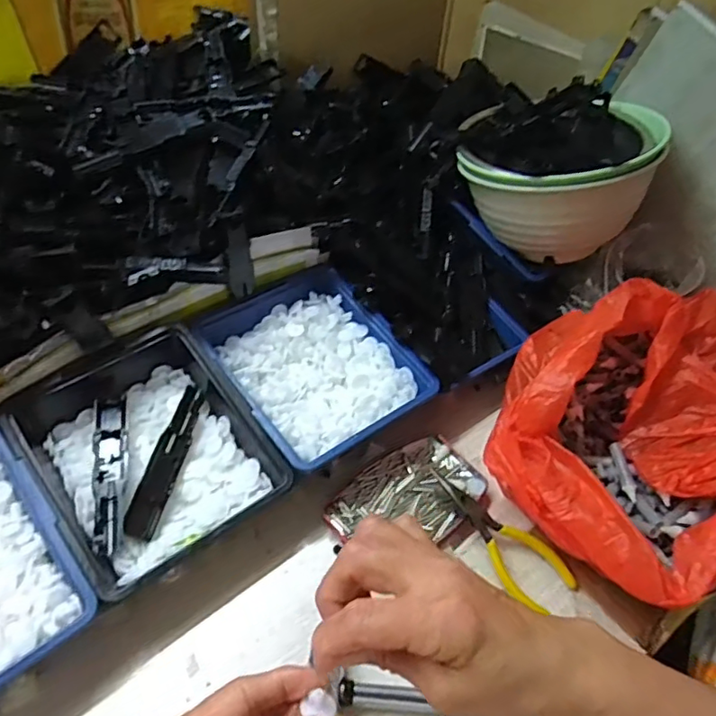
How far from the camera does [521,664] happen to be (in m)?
0.236

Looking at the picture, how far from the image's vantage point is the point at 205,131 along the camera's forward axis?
470mm

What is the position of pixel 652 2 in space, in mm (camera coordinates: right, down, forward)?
(242, -293, 471)

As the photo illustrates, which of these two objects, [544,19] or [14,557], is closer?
[14,557]

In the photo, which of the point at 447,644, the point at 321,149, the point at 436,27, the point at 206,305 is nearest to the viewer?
the point at 447,644

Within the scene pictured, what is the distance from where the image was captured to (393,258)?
1.871ft

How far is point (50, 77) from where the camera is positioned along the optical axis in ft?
1.695

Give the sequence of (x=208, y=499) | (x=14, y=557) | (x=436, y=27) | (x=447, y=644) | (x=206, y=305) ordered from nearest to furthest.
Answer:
(x=447, y=644)
(x=14, y=557)
(x=208, y=499)
(x=206, y=305)
(x=436, y=27)

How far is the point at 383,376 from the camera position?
19.04 inches

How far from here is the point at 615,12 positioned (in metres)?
0.491

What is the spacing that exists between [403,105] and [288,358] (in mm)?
283

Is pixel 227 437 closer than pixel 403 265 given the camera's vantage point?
Yes

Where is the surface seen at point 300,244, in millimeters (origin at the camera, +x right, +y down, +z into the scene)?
(-50, -98, 499)

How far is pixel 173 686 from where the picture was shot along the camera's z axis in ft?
1.209

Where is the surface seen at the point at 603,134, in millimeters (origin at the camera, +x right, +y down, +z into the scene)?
(214, -194, 499)

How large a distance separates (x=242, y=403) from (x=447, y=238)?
10.05 inches

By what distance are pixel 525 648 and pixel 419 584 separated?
5.0 centimetres

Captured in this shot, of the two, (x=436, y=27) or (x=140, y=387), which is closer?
(x=140, y=387)

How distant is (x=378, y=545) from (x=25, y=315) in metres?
0.296

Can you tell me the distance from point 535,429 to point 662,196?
0.252m

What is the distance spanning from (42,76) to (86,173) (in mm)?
132

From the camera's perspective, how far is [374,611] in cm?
23.6

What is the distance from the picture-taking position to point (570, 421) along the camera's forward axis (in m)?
0.481
